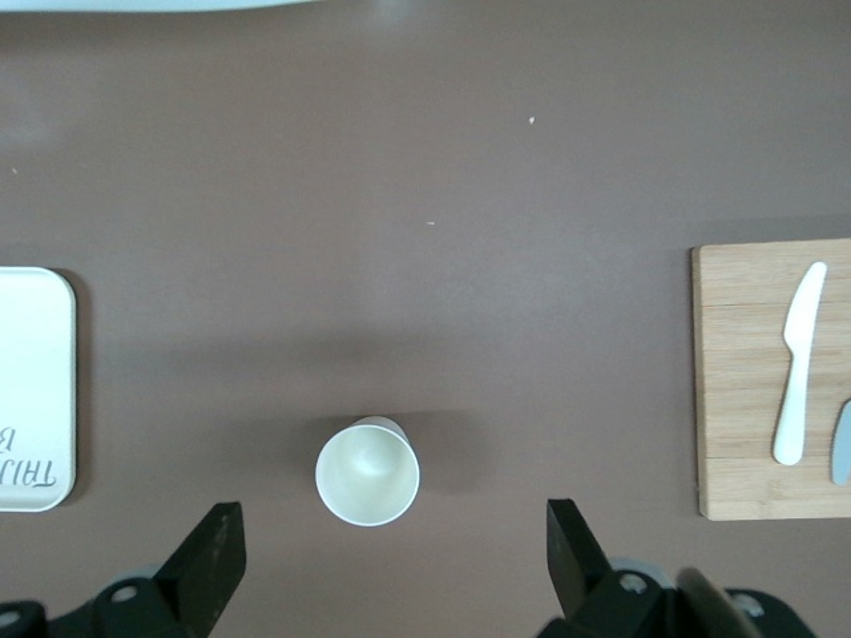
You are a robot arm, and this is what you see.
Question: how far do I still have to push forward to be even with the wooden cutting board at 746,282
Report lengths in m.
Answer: Roughly 0.28 m.

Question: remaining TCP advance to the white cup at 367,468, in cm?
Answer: It's 28 cm.

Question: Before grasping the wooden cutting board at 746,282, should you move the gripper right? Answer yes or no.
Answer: Yes.

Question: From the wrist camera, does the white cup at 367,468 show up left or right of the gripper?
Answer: Easy: left.

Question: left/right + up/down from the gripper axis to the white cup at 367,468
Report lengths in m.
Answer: The sideways and vertical offset from the gripper's axis to the white cup at 367,468 is 0.04 m to the left and 0.11 m down.

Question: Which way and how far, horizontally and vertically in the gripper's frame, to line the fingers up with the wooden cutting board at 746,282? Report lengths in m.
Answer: It's 0.28 m to the right and 0.06 m up.

